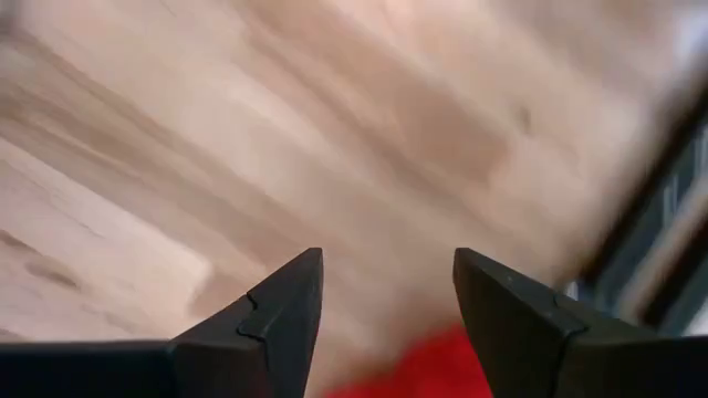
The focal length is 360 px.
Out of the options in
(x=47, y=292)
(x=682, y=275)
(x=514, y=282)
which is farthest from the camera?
(x=682, y=275)

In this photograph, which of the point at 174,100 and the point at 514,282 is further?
the point at 174,100

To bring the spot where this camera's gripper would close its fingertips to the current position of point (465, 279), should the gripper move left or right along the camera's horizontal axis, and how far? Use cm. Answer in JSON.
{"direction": "right", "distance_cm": 1.8}

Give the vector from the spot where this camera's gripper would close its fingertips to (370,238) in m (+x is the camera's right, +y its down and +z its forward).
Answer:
(-0.005, 0.006, 0.115)

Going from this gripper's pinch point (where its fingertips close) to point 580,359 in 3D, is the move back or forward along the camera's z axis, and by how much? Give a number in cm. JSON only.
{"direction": "back", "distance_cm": 5.4}

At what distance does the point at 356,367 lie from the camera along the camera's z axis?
22.9 centimetres

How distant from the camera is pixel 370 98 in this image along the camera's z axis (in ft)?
0.716

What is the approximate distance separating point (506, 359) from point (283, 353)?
4.7 cm

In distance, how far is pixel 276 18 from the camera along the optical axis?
0.208 metres

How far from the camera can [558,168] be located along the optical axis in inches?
9.37

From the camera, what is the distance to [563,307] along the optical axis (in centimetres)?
6.7

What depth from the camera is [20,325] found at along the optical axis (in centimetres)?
20.1

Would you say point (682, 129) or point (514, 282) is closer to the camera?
point (514, 282)

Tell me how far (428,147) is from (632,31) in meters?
0.162

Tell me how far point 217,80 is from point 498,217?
0.637 feet

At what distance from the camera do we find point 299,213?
218mm

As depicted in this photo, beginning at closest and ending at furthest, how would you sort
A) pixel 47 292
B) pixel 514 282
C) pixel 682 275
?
pixel 514 282
pixel 47 292
pixel 682 275

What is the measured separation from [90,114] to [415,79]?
190mm

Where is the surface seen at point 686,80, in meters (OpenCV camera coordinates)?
(0.226, -0.083, 0.245)

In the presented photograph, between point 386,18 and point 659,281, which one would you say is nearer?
point 386,18

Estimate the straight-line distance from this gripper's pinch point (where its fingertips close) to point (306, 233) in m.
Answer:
0.119

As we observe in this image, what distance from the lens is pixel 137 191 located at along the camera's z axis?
8.06 inches

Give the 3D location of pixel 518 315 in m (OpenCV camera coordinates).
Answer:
(0.031, 0.023, 0.071)

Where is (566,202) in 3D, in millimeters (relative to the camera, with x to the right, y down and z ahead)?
(140, 2, 241)

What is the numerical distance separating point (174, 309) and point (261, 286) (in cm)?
16.9

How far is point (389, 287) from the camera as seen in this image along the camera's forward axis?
229mm

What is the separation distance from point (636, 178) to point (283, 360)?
0.278 meters
